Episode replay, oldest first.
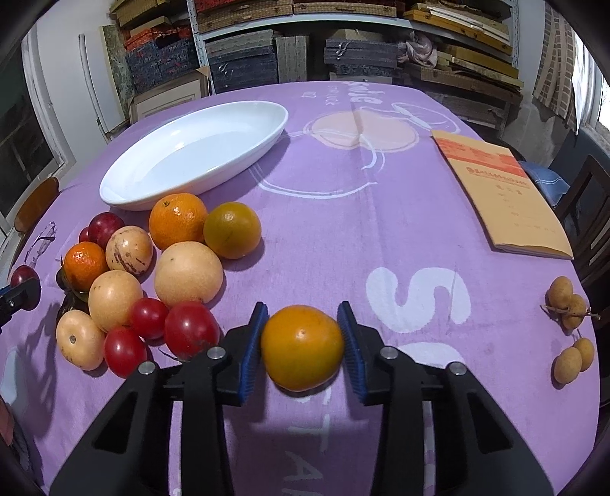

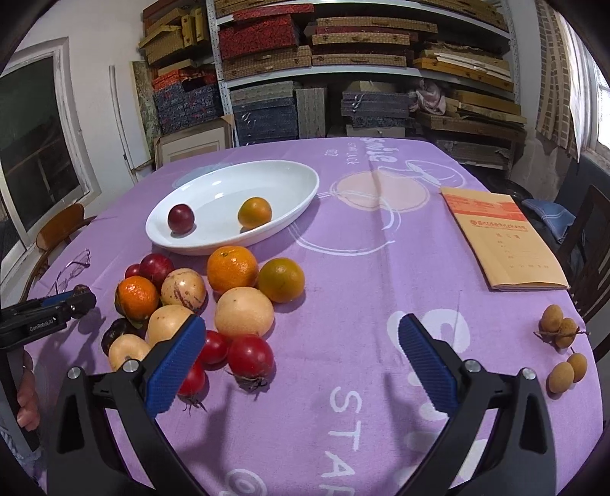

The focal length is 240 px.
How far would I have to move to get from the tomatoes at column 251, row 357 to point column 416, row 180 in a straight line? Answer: 15.4 inches.
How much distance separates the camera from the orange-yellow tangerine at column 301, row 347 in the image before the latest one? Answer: 3.5 inches.
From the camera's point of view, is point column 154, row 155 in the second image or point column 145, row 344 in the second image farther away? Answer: Point column 154, row 155 in the second image.
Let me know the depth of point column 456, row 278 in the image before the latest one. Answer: 5.3 inches.
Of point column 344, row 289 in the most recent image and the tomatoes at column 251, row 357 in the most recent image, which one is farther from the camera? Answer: Point column 344, row 289 in the most recent image.
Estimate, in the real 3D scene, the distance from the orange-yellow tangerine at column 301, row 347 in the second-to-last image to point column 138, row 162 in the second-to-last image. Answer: 13.8 inches.
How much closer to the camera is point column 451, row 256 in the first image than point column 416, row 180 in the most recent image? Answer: 8.9 inches.
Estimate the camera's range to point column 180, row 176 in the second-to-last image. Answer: 9.1 inches.
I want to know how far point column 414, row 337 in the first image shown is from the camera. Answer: 4.6 inches.
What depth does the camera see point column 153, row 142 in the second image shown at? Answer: 52.1 inches.
